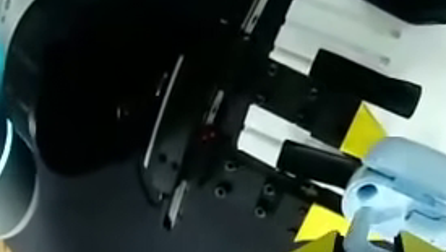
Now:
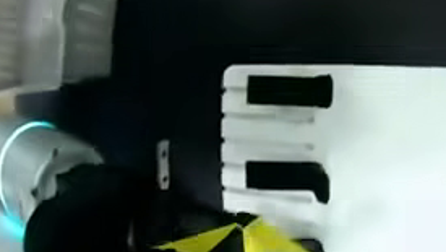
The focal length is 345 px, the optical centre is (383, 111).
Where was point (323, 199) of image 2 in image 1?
[403, 112]
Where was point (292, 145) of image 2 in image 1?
[366, 52]
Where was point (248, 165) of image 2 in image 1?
[320, 53]
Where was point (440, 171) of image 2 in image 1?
out of view
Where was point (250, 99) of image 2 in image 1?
out of view
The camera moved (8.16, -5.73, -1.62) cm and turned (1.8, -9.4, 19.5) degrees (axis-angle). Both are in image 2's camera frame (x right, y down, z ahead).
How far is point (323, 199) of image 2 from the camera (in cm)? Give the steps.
In image 1: (403, 112)
Lens distortion: small
Corrected for the turn = (403, 112) rotated by (-1.8, 9.4, -19.5) degrees = (461, 106)
Disparity in x = 461 − 323 = 138 px
Pixels from centre = 461 − 383 = 78 px
Depth = (focal length × move right − pixels from centre × move ahead) ÷ disparity = (345 × 8.16 − 78 × (-1.62)) ÷ 138 = (2815.2 − (-126.36)) ÷ 138 = 2941.56 ÷ 138 = 21.3 cm
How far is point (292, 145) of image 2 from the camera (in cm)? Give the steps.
In image 1: (366, 52)
Lens distortion: small
Corrected for the turn = (366, 52) rotated by (-1.8, 9.4, -19.5) degrees = (405, 62)
Disparity in x = 405 − 292 = 113 px
Pixels from centre = 405 − 383 = 22 px
Depth = (focal length × move right − pixels from centre × move ahead) ÷ disparity = (345 × 8.16 − 22 × (-1.62)) ÷ 113 = (2815.2 − (-35.64)) ÷ 113 = 2850.84 ÷ 113 = 25.2 cm
